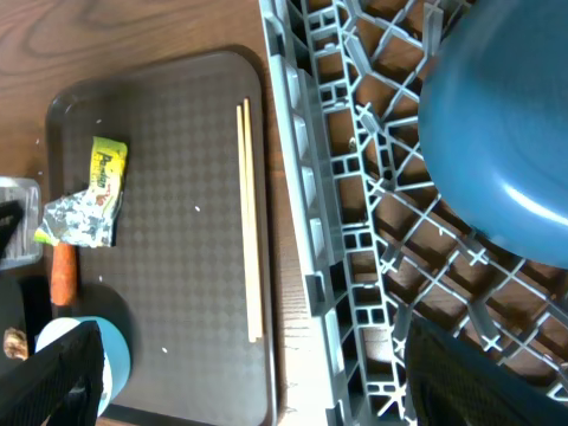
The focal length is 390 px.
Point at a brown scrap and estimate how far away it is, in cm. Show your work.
Pixel: (14, 343)
Edges: (15, 328), (15, 359)
Size in the image = 359 - 328 = 31 px
Physical size ≈ 4.1 cm
Distance = focal length * physical size / size in the image = 390 * 4.1 / 31 = 51.6 cm
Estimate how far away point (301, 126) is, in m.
0.293
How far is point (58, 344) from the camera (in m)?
0.083
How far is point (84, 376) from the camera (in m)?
0.094
